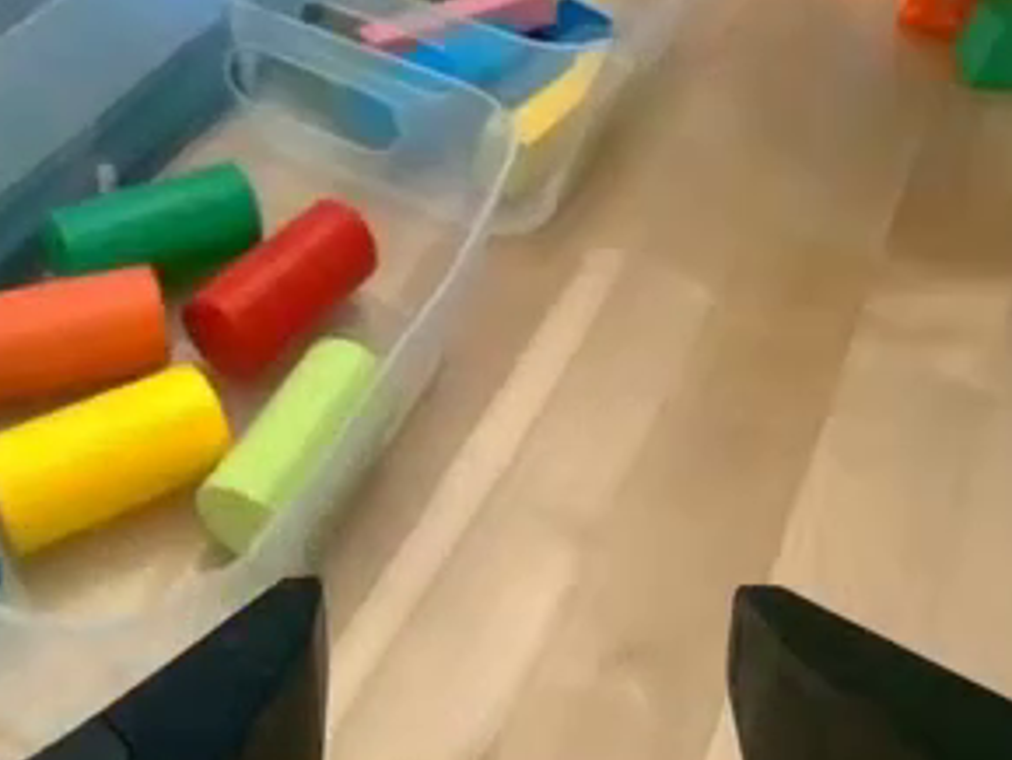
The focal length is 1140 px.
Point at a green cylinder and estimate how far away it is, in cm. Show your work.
Location: (183, 222)
Opposite edges: (46, 260), (256, 208)
Size in the image = √((256 - 46)² + (260 - 208)²) = 216 px
Actual size ≈ 6.5 cm
Depth = focal length · actual size / size in the image = 1140 · 6.5 / 216 = 34.3 cm
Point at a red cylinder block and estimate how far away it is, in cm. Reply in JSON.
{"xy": [274, 292], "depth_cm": 32.6}
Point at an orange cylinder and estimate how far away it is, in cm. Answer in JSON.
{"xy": [57, 337], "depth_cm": 31.1}
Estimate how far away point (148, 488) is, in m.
0.296
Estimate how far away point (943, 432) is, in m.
0.362
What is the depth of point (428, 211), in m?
0.402
